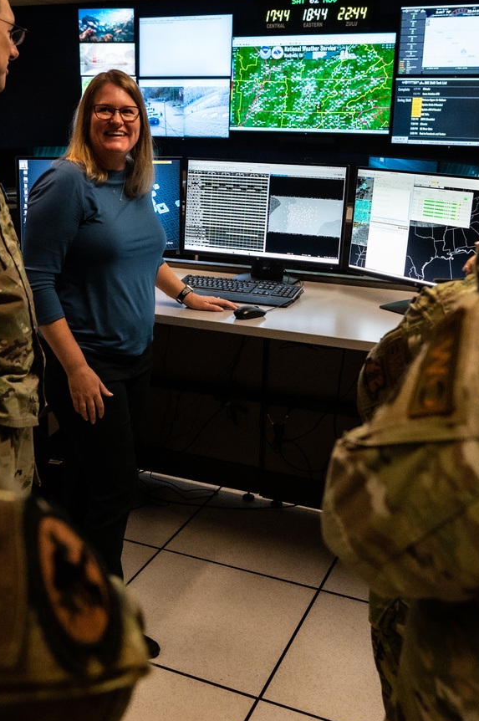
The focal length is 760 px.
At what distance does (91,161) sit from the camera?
2.25 m

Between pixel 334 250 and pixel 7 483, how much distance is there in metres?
2.79

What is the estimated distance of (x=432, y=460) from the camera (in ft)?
2.10

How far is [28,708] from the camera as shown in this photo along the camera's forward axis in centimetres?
46

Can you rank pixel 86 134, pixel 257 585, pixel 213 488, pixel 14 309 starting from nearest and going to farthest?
pixel 14 309 → pixel 86 134 → pixel 257 585 → pixel 213 488

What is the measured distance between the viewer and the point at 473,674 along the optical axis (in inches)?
29.3

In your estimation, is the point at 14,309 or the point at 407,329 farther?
the point at 14,309

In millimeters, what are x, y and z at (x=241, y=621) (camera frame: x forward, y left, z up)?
(2492, 0, -829)

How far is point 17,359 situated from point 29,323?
9 centimetres

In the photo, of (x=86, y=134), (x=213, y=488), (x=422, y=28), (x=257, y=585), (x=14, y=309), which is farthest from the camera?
(x=422, y=28)

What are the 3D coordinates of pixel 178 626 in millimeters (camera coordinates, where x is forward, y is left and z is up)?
(2440, 197, -834)

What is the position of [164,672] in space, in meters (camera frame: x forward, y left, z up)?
(2.24, 0.22, -0.90)

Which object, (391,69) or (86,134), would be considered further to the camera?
(391,69)

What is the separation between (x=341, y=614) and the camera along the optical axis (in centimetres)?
257

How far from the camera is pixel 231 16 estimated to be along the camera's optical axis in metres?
6.44

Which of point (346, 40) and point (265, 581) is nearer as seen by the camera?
point (265, 581)

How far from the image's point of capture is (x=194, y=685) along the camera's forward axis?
2196 mm

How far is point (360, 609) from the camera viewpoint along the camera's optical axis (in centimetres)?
261

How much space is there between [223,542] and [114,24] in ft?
19.0

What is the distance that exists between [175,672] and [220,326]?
1.11 meters

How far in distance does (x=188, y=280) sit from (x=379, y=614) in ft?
7.03

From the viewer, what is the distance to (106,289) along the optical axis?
7.23ft

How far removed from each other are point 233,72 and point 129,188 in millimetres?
4462
